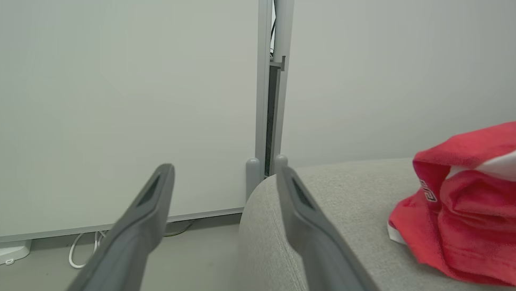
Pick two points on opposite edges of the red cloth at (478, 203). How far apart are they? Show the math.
True size ≈ 13.0 cm
Opposite edges: (478, 130), (478, 282)
Apparent size = 282 - 130 = 152 px
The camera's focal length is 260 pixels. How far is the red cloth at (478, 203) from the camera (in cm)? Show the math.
Depth = focal length · true size / apparent size = 260 · 13.0 / 152 = 22.2 cm
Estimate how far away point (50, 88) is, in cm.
54.4
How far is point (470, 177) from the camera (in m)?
0.204
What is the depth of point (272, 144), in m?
0.704
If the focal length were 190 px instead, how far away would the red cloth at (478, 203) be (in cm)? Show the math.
Depth = focal length · true size / apparent size = 190 · 13.0 / 152 = 16.2 cm
